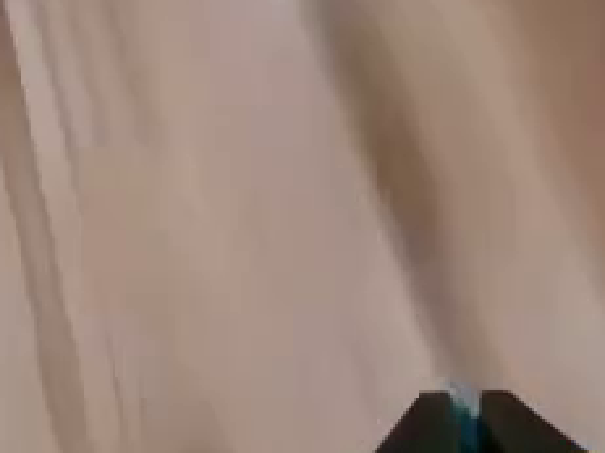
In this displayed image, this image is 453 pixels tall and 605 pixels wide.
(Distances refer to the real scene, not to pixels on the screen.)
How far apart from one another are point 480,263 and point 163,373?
0.275 feet

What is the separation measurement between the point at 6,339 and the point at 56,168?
0.049 m

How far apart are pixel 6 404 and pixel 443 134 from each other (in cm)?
13.3

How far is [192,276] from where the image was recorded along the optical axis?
22.4cm

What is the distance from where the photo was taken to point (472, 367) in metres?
0.195

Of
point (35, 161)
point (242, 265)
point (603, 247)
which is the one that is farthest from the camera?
point (35, 161)

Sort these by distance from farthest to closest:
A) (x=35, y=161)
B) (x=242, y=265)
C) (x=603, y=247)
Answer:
(x=35, y=161)
(x=242, y=265)
(x=603, y=247)

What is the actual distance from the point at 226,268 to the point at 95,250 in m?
0.038

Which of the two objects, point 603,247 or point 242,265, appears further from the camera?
point 242,265

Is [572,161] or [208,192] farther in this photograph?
[208,192]

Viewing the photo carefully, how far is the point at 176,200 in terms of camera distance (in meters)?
0.233

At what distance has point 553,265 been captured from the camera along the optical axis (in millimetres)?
198

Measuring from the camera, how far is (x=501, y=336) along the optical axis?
0.196 metres

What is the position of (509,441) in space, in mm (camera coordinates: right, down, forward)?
(22, 22, 85)

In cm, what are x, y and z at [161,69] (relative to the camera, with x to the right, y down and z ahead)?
(-3.9, -4.4, 25.0)

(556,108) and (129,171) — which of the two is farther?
(129,171)

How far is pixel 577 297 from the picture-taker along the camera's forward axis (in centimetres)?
19.4

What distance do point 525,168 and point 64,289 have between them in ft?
0.409

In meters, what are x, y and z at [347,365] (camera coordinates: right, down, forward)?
(0.011, 0.034, 0.204)

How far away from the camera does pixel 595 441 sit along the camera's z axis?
0.597 ft

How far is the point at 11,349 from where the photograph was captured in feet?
0.757

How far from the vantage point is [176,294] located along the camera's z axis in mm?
223

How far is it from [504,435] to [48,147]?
0.194 m
